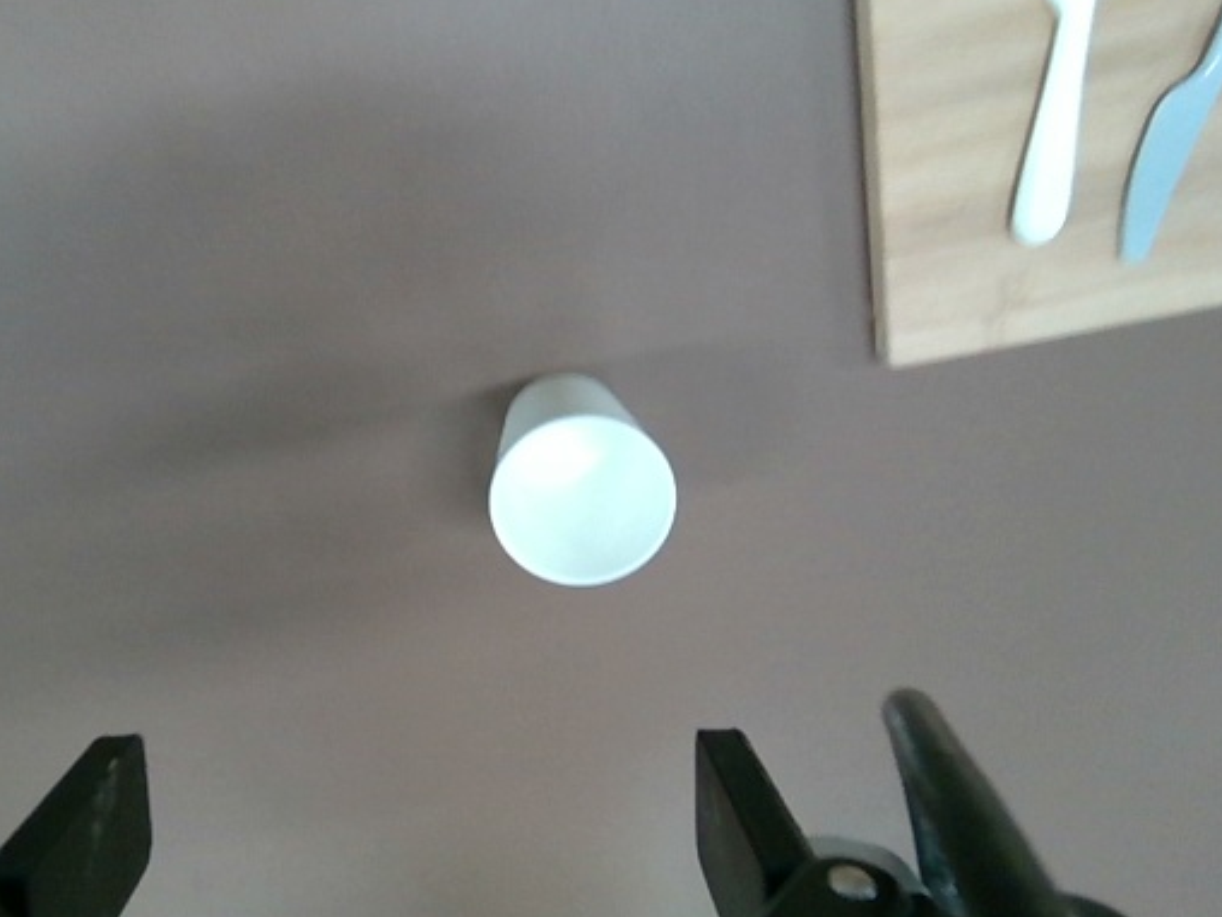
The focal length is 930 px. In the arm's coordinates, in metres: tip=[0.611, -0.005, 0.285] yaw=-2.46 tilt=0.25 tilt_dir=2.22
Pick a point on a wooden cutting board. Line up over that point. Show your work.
Wooden cutting board: pixel (956, 87)
Going straight down, the gripper lands at: (456, 310)
Offset right in the image ≈ 0.212 m
Offset up in the image ≈ 0.099 m
Image right, in the arm's axes = (cos(yaw), sin(yaw)) = (cos(-2.46), sin(-2.46)) = (-0.777, -0.630)
Image up, in the arm's axes = (-sin(yaw), cos(yaw)) = (0.630, -0.777)
Move = offset right × image right + offset up × image up = 0.212 × (-0.777, -0.630) + 0.099 × (0.630, -0.777) = (-0.102, -0.210) m
New position = tip + move = (0.611, -0.005) + (-0.102, -0.210) = (0.509, -0.215) m
Length of the move = √((-0.102)² + (-0.210)²) = 0.233 m
Lined up to begin with (within 0.02 m)? 0.233 ≥ 0.02, so no
